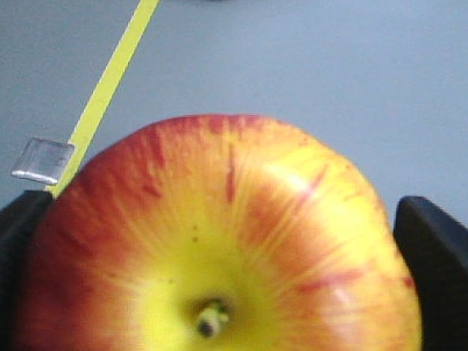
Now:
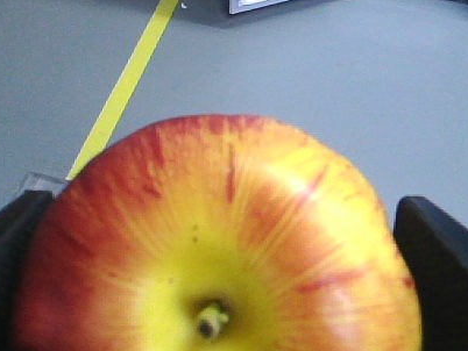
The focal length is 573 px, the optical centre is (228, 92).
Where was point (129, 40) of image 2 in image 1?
[123, 14]
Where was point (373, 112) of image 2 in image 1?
[358, 74]
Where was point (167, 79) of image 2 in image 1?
[161, 50]
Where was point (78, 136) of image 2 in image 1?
[77, 104]
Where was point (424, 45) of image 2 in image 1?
[405, 13]
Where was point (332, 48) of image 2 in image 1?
[318, 17]
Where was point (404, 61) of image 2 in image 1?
[387, 27]
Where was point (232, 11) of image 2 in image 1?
out of view
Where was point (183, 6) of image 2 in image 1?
out of view
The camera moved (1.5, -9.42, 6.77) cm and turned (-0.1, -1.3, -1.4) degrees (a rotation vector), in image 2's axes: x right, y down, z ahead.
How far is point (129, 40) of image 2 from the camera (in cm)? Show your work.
Same point in image 1: (123, 14)
Lens distortion: small
Without the rotation = (123, 14) rotated by (0.1, 1.3, 1.4) degrees = (138, 11)
Shift in y = 11 − 40 = -29 px
Pixels from centre = 11 − 92 = -81 px
Depth = (focal length × move down − pixels from centre × move ahead) ÷ shift = (573 × (-9.42) − (-81) × 6.77) ÷ (-29) = (-5397.66 − (-548.37)) ÷ (-29) = -4849.29 ÷ (-29) = 167.2 cm
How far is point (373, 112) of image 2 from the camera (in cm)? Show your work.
Same point in image 1: (358, 74)
Lens distortion: small
Without the rotation = (358, 74) rotated by (0.1, 1.3, 1.4) degrees = (372, 76)
Shift in y = 76 − 112 = -36 px
Pixels from centre = 76 − 92 = -16 px
Depth = (focal length × move down − pixels from centre × move ahead) ÷ shift = (573 × (-9.42) − (-16) × 6.77) ÷ (-36) = (-5397.66 − (-108.32)) ÷ (-36) = -5289.34 ÷ (-36) = 146.9 cm
